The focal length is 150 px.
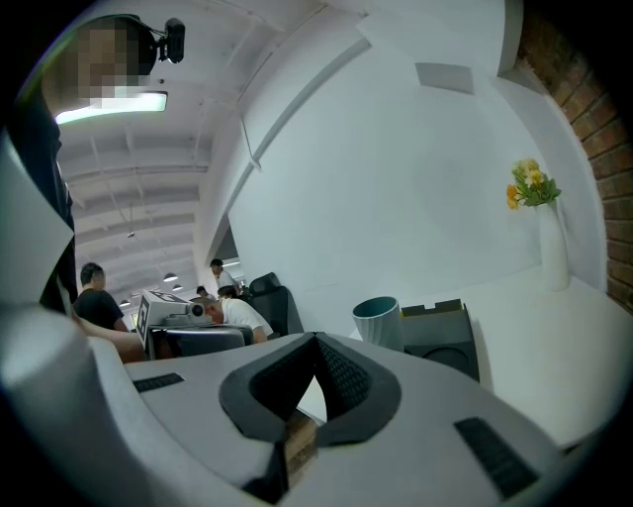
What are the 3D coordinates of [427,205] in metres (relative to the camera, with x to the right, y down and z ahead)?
(0.444, -0.196, 0.501)

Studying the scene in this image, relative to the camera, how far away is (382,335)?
7.79 inches

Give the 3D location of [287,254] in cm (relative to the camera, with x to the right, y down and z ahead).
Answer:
(-22.6, 0.3, 113.4)

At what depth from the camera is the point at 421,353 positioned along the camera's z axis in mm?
207

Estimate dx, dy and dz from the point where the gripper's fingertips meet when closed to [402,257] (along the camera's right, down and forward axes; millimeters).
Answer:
(387, -38, 506)

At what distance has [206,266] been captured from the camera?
13.328 feet

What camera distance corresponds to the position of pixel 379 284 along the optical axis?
2.325ft

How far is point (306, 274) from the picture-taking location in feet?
3.419

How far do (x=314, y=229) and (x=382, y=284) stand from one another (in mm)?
505

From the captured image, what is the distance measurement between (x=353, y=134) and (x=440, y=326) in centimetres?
84.9

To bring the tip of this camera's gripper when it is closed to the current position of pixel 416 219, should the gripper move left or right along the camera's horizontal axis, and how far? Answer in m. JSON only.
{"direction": "right", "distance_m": 0.420}

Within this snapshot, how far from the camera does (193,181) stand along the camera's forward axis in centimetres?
250.3

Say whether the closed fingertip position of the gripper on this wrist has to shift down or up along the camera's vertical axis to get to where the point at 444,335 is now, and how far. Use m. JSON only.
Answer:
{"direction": "down", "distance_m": 0.125}

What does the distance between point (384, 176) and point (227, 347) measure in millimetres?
748

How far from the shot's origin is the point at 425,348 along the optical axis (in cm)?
21.6

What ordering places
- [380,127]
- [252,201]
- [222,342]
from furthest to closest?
[252,201]
[380,127]
[222,342]

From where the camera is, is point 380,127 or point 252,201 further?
point 252,201

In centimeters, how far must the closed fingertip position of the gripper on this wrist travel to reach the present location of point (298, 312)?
119.5

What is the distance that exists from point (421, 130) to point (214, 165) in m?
2.643

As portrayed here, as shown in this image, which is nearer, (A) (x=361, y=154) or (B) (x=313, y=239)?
(A) (x=361, y=154)

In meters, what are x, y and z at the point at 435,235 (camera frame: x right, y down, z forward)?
(0.476, -0.078, 0.503)

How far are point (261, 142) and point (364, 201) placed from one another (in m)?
0.994

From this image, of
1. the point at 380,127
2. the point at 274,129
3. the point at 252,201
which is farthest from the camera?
the point at 252,201

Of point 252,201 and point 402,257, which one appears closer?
point 402,257

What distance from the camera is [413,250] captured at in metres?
0.573

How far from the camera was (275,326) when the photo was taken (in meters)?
1.161

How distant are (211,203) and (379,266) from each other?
9.071 feet
